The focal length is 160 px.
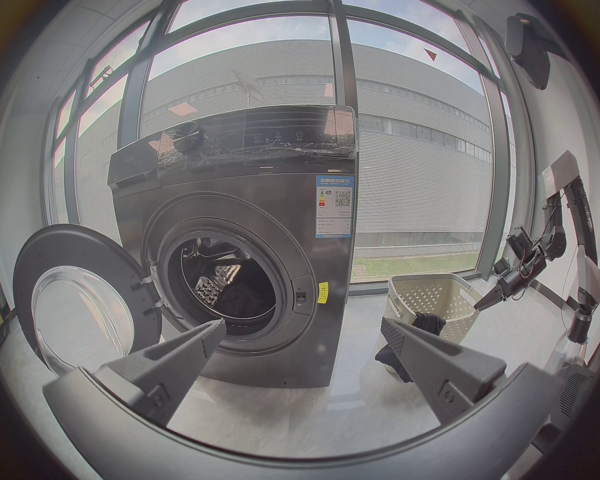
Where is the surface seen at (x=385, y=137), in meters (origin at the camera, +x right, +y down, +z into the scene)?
(0.485, -0.573, 0.748)

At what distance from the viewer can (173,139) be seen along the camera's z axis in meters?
0.235

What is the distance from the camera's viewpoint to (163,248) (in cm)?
31.4

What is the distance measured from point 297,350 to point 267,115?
1.781 feet

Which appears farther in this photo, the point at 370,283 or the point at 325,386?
the point at 370,283

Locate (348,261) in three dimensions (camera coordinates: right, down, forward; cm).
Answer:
(9.7, 4.3, 31.2)

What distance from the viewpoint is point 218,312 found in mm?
462

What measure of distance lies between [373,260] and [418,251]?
0.374 metres

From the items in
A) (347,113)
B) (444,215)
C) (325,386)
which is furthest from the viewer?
(444,215)

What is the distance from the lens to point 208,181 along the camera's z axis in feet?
0.862

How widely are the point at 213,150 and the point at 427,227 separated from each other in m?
1.234

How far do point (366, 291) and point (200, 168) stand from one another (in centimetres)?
112.4

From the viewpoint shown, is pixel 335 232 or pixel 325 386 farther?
pixel 325 386

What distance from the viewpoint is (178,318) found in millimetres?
386

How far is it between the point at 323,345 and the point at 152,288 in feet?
1.596

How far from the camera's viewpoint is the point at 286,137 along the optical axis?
23.7cm

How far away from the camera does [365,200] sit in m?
0.871

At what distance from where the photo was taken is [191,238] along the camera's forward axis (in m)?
0.302

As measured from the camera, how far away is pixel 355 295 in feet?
3.429

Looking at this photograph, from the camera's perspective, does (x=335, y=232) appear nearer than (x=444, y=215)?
Yes

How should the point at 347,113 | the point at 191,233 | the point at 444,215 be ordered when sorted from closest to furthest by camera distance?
1. the point at 347,113
2. the point at 191,233
3. the point at 444,215

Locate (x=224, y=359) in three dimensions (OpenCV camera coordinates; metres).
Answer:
(-0.240, 0.387, 0.420)

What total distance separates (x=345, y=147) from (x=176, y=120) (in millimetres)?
1140
